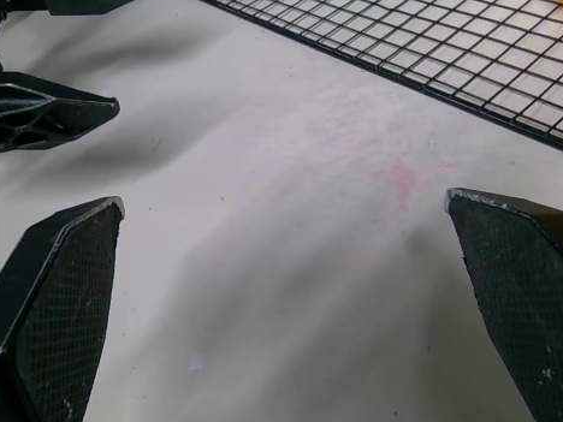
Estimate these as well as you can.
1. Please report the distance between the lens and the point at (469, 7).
The camera is separated from the point at (469, 7) by 0.227 m.
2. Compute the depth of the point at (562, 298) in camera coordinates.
Along the camera's viewing axis, the point at (562, 298) is 0.072 m out.
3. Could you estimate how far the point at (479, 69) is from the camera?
The estimated depth of the point at (479, 69) from the camera is 0.198 m.
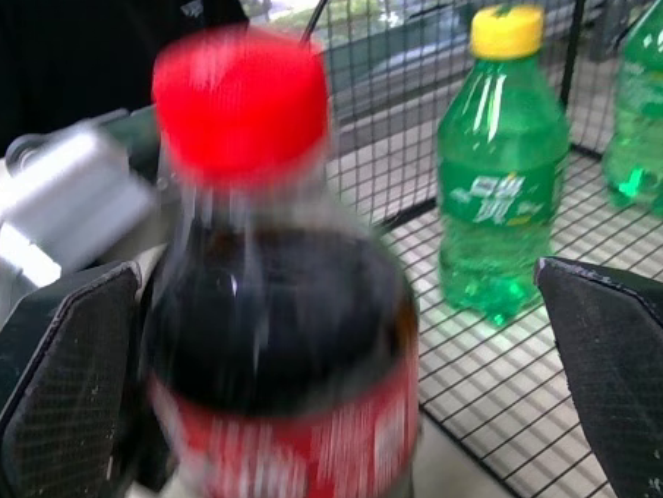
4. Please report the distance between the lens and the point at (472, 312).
The camera is separated from the point at (472, 312) by 0.329 m.
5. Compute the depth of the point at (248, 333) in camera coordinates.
Along the camera's viewing axis, the point at (248, 333) is 0.107 m out.
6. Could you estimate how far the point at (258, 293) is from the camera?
The estimated depth of the point at (258, 293) from the camera is 0.107 m.
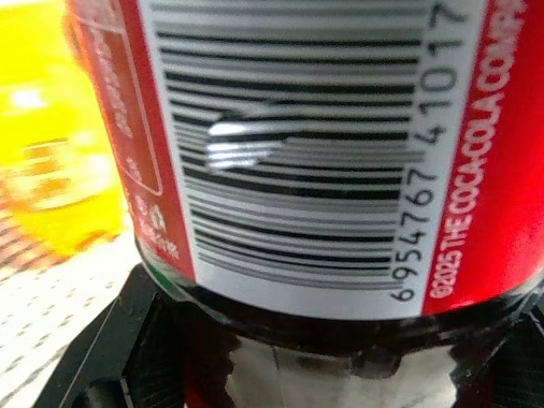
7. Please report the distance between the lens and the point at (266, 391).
The camera is separated from the point at (266, 391) by 0.059 m.
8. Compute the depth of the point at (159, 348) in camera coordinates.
Along the camera's viewing axis, the point at (159, 348) is 0.065 m out.
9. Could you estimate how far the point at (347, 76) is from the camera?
The estimated depth of the point at (347, 76) from the camera is 0.042 m.
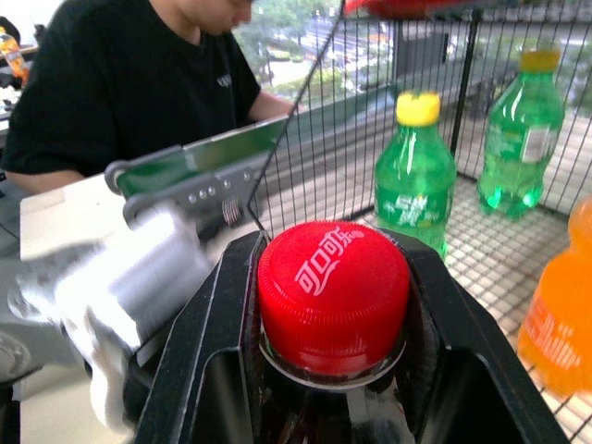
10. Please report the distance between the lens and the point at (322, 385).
The camera is separated from the point at (322, 385) by 0.068 m.
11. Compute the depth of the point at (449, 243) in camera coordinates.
Along the camera's viewing axis, the point at (449, 243) is 0.359 m out.
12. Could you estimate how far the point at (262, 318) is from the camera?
The estimated depth of the point at (262, 318) from the camera is 0.072 m.
